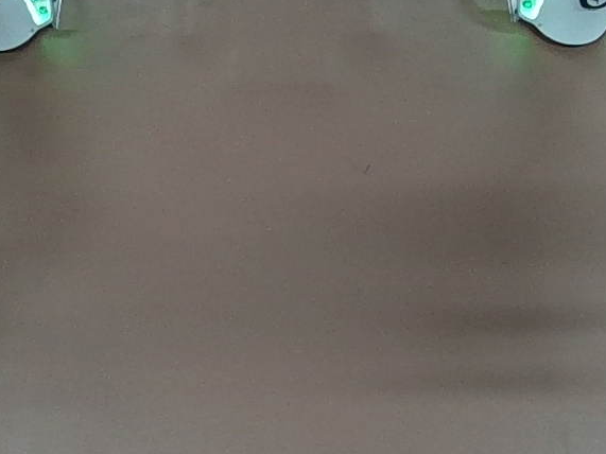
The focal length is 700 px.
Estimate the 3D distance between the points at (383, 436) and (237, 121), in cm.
59.0
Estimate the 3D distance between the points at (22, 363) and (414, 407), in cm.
60.7
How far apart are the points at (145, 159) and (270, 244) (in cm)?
26.9
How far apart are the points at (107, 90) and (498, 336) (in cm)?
79.9
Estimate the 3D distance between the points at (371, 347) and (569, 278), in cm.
34.0
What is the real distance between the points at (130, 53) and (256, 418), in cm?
70.7
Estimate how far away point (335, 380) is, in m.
1.067
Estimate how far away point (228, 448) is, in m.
1.044
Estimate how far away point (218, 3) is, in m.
1.310
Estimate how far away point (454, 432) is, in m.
1.039
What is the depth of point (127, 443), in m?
1.044
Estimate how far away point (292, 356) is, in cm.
108.3
